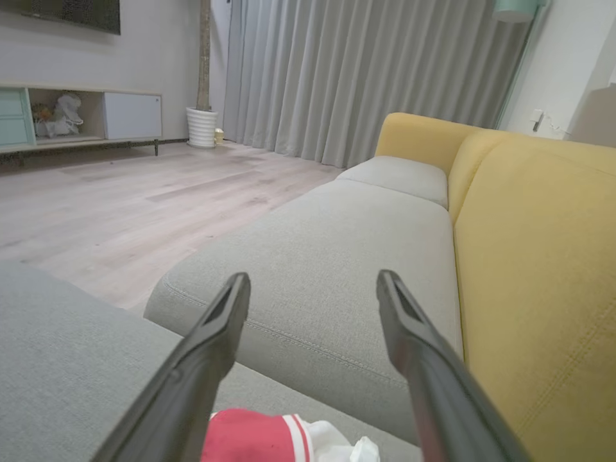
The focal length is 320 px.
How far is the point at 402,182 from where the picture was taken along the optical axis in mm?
1604

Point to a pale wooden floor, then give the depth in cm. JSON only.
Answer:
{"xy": [90, 192], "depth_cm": 177.8}

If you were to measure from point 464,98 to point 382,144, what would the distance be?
3.788 ft

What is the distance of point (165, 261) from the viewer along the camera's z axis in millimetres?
1234

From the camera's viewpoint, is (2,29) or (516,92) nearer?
(2,29)

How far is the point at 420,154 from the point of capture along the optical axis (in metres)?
2.528

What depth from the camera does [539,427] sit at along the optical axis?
32.8cm

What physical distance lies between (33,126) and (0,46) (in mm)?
462

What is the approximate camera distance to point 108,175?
2.113 meters

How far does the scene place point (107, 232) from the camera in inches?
54.38

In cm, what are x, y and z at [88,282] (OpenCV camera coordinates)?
(-73.5, 17.2, 103.6)

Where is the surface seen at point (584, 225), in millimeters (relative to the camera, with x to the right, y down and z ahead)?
(318, -7, 355)

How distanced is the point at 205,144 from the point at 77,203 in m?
1.982

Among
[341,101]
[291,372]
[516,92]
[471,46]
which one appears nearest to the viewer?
[291,372]

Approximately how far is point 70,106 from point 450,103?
10.560 ft

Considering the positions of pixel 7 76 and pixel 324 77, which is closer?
pixel 7 76

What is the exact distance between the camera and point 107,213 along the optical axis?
1.559 meters

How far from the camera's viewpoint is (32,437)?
0.774 feet
